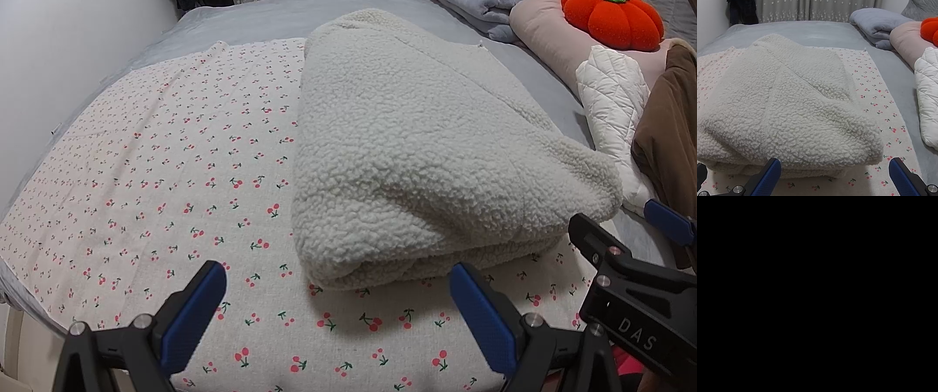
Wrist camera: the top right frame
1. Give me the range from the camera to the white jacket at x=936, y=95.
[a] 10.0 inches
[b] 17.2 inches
[a]
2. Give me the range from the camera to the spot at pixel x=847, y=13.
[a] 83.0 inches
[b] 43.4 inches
[a]
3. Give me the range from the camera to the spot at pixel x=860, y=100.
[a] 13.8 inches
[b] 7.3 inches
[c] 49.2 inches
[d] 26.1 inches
[a]
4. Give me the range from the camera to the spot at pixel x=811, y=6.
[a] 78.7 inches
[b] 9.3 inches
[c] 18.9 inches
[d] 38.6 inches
[a]
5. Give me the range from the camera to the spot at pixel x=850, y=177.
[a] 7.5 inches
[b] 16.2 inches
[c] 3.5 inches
[a]
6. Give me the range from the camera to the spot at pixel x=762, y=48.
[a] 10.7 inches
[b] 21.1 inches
[a]
